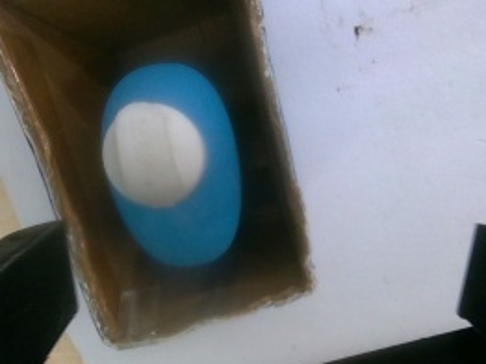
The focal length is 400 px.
| the blue bottle real-world length | 8.1 cm |
| the blue bottle distance from viewpoint | 12.4 cm |
